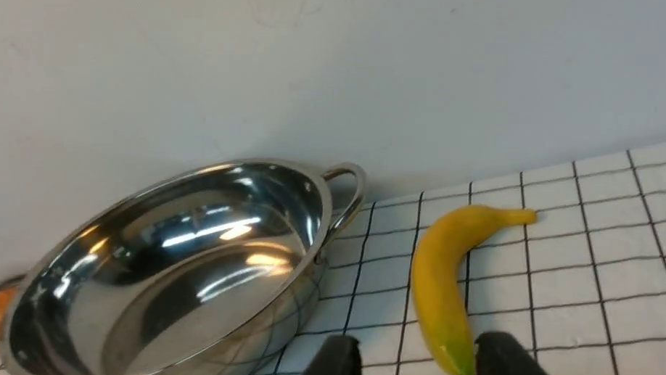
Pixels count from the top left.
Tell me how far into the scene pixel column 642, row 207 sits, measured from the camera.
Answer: 0.507 meters.
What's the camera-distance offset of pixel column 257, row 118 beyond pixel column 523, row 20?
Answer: 0.095 meters.
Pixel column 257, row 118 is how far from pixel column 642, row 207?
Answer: 0.345 meters.
